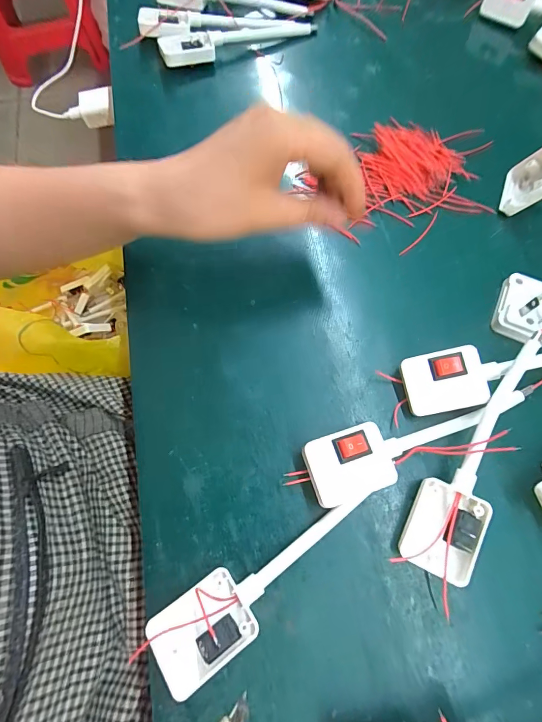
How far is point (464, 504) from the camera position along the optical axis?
0.213 metres

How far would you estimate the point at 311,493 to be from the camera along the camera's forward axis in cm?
22.8

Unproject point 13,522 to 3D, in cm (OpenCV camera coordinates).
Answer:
(-17.1, 10.7, 25.6)

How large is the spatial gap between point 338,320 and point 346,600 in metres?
0.173

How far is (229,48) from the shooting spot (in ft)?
1.228

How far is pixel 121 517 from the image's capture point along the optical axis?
314mm

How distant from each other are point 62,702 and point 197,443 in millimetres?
195

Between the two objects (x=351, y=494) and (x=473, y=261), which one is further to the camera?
(x=473, y=261)

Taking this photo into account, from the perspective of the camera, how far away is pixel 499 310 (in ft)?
0.856

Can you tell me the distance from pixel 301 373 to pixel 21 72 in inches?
65.69

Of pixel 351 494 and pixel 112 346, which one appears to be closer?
pixel 351 494

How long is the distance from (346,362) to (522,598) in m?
0.166

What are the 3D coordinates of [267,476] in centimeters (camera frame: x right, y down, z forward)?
(-0.2, 7.2, 23.4)

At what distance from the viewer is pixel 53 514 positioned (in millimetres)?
279

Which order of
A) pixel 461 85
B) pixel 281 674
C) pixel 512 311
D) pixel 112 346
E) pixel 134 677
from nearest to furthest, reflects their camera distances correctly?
pixel 281 674, pixel 512 311, pixel 134 677, pixel 112 346, pixel 461 85

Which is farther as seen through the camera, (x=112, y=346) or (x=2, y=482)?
(x=112, y=346)

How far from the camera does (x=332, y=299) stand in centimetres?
27.5

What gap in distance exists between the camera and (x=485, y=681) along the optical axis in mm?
195

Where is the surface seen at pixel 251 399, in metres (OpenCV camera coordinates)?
(-0.013, 0.026, 0.252)

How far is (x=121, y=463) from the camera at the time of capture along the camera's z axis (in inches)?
13.21

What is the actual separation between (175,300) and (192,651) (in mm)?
210

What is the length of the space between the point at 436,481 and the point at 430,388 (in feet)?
0.187

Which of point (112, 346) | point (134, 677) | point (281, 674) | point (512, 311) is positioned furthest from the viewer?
point (112, 346)
